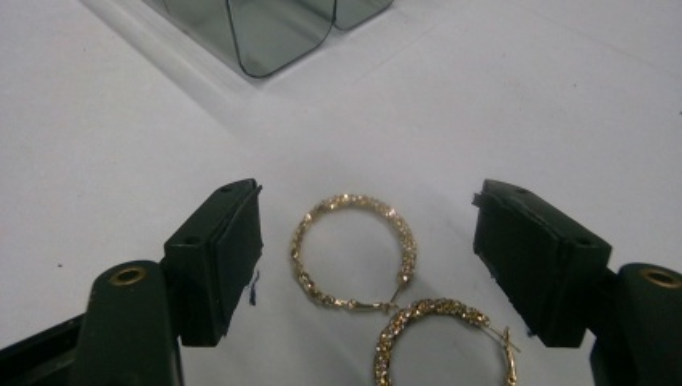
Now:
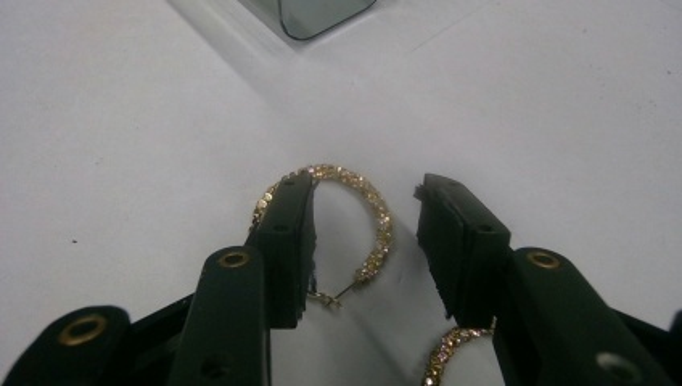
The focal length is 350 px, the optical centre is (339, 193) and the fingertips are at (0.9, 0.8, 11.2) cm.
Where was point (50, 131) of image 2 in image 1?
[34, 171]
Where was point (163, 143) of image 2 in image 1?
[139, 175]
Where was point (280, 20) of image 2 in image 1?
[239, 61]
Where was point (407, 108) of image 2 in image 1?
[356, 130]
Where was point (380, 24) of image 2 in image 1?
[329, 60]
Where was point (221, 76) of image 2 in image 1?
[189, 113]
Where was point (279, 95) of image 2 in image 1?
[242, 126]
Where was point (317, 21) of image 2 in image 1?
[273, 60]
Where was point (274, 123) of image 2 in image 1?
[239, 150]
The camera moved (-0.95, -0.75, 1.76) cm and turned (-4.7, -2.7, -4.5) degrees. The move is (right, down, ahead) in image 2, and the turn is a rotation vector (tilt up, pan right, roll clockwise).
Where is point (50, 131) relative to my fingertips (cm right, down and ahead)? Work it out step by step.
Same point in image 1: (34, 171)
Lens distortion: small
Corrected for the turn = (34, 171) rotated by (4.7, 2.7, 4.5) degrees = (62, 121)
Parallax in x = 62 - 50 = 12 px
Pixels from centre = 62 - 339 = -277 px
Depth = (focal length * move right - pixels from centre * move ahead) / parallax = (350 * (-0.95) - (-277) * 1.76) / 12 = (-332.5 - (-487.52)) / 12 = 155.02 / 12 = 12.9 cm
Right of the camera ~ -10.8 cm
Down from the camera ~ -2.4 cm
Offset = (right, down, depth) - fingertips = (-10.8, -2.4, 12.9) - (0.9, 0.8, 11.2) = (-11.7, -3.2, 1.7) cm
Between the fingers? no
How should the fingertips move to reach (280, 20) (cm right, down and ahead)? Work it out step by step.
Same point in image 1: (239, 61)
Lens distortion: small
Corrected for the turn = (239, 61) rotated by (4.7, 2.7, 4.5) degrees = (265, 22)
Parallax in x = 265 - 280 = -15 px
Pixels from centre = 265 - 339 = -74 px
Depth = (focal length * move right - pixels from centre * move ahead) / parallax = (350 * (-0.95) - (-74) * 1.76) / (-15) = (-332.5 - (-130.24)) / (-15) = -202.26 / (-15) = 13.5 cm
Right of the camera = (x - centre x) * depth / focal length = (280 - 339) * 13.5 / 350 = -2.3 cm
Down from the camera = (y - centre y) * depth / focal length = (20 - 193) * 13.5 / 350 = -6.7 cm
Offset = (right, down, depth) - fingertips = (-2.3, -6.7, 13.5) - (0.9, 0.8, 11.2) = (-3.2, -7.5, 2.3) cm
Between the fingers? no
